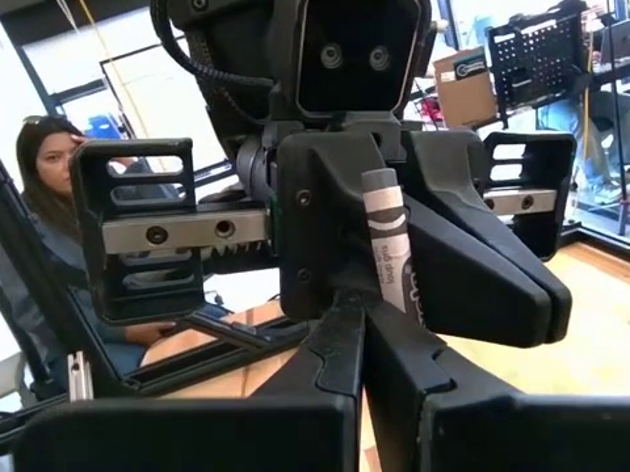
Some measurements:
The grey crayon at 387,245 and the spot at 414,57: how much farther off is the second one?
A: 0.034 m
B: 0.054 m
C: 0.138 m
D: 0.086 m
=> B
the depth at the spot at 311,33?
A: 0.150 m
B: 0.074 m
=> A
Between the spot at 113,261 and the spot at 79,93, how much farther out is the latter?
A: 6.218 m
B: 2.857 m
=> B
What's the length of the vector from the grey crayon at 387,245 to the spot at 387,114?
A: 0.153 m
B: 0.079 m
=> B
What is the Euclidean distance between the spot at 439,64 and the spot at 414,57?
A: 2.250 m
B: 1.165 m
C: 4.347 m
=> A
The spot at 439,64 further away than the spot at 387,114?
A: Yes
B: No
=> A
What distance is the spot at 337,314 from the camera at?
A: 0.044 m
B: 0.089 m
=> B
